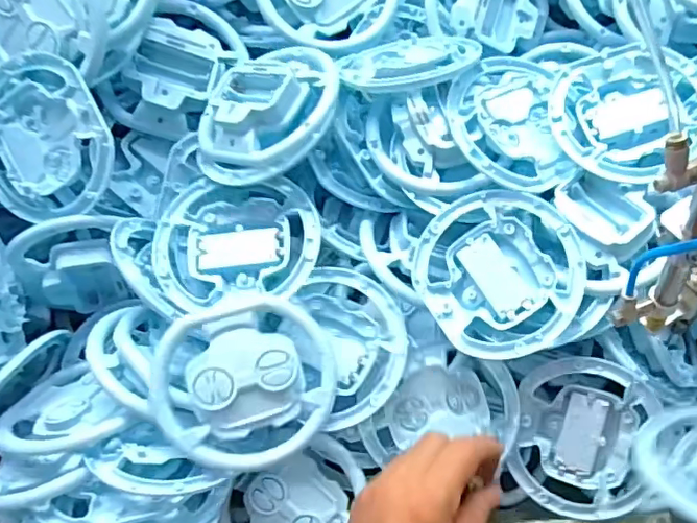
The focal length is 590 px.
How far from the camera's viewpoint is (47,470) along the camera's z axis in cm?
37.7

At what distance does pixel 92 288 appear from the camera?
463 millimetres

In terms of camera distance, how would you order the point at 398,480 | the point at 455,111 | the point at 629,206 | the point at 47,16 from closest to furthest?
1. the point at 398,480
2. the point at 629,206
3. the point at 455,111
4. the point at 47,16

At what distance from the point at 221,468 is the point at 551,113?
0.988 ft

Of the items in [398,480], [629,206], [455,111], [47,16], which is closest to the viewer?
[398,480]

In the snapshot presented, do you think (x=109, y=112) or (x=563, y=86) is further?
(x=109, y=112)

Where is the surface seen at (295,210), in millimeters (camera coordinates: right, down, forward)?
(-31, -32, 402)

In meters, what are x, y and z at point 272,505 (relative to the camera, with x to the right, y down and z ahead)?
(-0.048, 0.162, 0.390)

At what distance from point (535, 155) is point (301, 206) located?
0.16m

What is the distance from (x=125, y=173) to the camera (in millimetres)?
462

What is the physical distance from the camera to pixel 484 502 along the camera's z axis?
1.106ft

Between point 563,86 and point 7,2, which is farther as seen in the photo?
point 7,2

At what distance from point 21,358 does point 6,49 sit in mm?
203

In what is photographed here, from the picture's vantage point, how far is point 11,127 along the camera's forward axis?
0.44m

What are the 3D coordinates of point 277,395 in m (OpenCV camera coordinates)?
(-0.041, 0.081, 0.362)

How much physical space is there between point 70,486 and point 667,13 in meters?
0.50

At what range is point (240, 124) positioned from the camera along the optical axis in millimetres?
399

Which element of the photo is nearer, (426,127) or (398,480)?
(398,480)

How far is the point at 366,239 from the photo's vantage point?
0.41m

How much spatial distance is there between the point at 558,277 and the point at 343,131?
0.565 ft

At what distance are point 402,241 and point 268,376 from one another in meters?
0.12

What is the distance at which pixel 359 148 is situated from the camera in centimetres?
41.4

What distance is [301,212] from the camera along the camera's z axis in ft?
1.30
